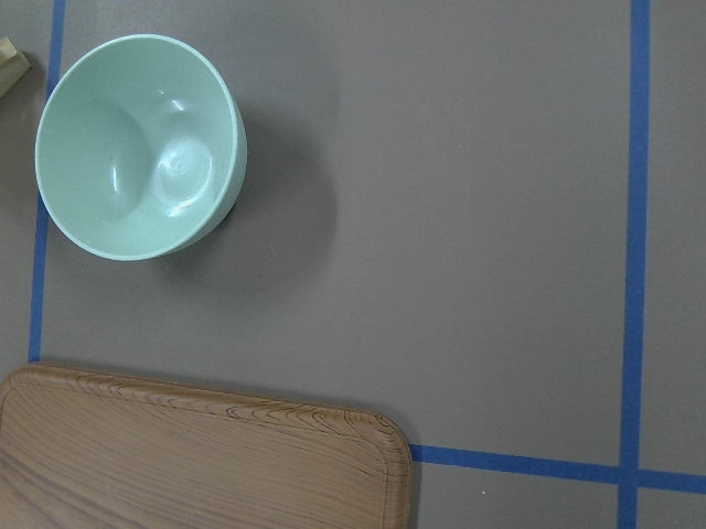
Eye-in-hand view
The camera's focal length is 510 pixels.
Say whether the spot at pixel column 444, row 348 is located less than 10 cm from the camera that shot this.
no
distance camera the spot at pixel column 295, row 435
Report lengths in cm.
roughly 31.5 cm
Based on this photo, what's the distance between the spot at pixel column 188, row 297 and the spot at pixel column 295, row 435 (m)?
roughly 0.118 m
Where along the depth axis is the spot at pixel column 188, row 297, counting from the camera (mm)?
roughly 348 mm
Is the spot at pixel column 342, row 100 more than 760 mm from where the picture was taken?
no
